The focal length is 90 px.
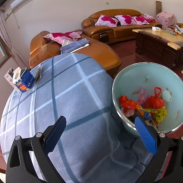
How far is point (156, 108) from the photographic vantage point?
235 mm

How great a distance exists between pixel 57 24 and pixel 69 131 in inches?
101.88

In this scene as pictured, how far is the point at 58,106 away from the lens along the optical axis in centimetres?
20.8

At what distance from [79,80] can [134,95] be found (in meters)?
0.232

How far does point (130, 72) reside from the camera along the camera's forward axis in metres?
0.245

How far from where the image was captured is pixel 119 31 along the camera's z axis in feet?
4.727

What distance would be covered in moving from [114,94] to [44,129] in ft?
0.608

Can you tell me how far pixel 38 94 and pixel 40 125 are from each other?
12.7cm

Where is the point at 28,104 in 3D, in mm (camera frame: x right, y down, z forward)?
(-234, 44, 260)

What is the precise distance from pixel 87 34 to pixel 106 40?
45.0 centimetres

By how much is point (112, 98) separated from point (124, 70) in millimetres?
100

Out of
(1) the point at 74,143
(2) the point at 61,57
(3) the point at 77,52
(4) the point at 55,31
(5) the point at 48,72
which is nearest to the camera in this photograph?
(1) the point at 74,143

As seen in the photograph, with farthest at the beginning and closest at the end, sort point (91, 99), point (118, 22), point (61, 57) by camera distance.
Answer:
point (118, 22)
point (61, 57)
point (91, 99)

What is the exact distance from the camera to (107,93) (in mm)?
187

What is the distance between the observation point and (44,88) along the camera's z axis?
279 mm

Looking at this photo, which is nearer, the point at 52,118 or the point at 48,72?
the point at 52,118

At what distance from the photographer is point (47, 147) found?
61 millimetres

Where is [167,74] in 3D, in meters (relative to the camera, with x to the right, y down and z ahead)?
(0.238, -0.056, 0.194)

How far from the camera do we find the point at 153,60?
100.1cm

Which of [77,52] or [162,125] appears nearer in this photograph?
[162,125]

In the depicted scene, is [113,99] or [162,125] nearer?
[113,99]

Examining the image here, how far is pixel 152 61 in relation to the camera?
41.05 inches

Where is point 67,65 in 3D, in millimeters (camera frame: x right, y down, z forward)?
(-92, -97, 314)
